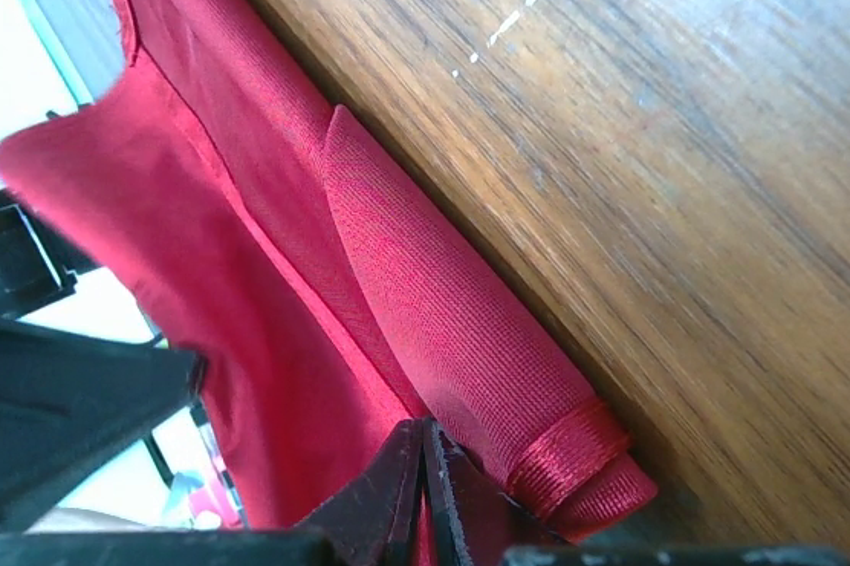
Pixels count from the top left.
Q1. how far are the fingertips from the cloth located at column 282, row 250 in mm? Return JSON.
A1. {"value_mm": 70}

